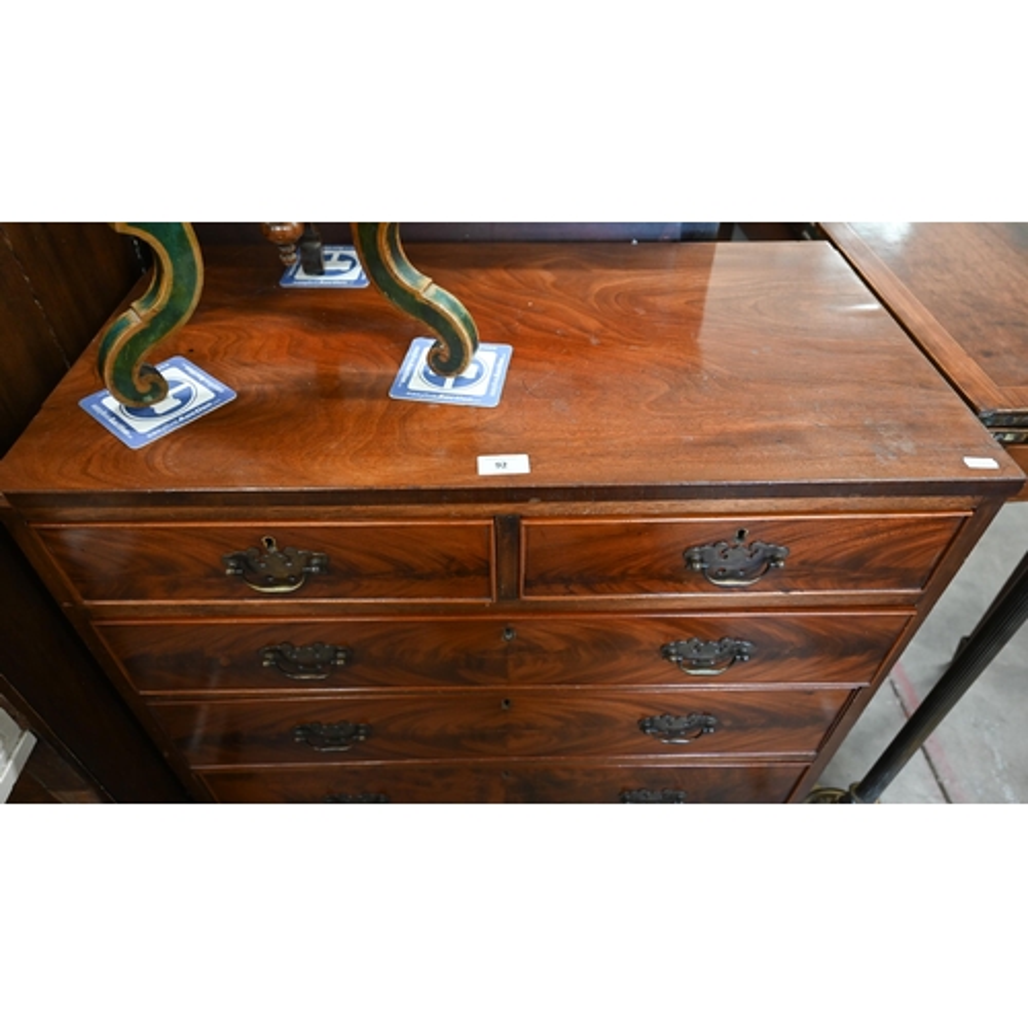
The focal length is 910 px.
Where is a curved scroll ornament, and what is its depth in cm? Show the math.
Location: (153, 313)
Edges: (124, 401), (181, 223)
Size in pixels = sqrt((181 - 124)^2 + (401 - 223)^2) = 187 px
Actual size ≈ 15.6 cm
Distance from the camera = focal length * actual size / size in pixels = 910 * 15.6 / 187 = 75.9 cm
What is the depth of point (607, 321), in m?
0.90
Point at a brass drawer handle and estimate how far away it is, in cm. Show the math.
Location: (274, 566)
Edges: (225, 566), (327, 568)
Size in pixels = sqrt((327 - 225)^2 + (568 - 566)^2) = 102 px
Actual size ≈ 9.2 cm
Distance from the camera = focal length * actual size / size in pixels = 910 * 9.2 / 102 = 82.1 cm
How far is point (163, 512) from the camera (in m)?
0.76
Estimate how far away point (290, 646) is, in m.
0.90
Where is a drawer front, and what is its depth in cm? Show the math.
Location: (504, 650)
Edges: (116, 650), (899, 632)
Size in pixels = sqrt((899 - 116)^2 + (650 - 632)^2) = 783 px
Actual size ≈ 78.5 cm
Distance from the camera = focal length * actual size / size in pixels = 910 * 78.5 / 783 = 91.2 cm
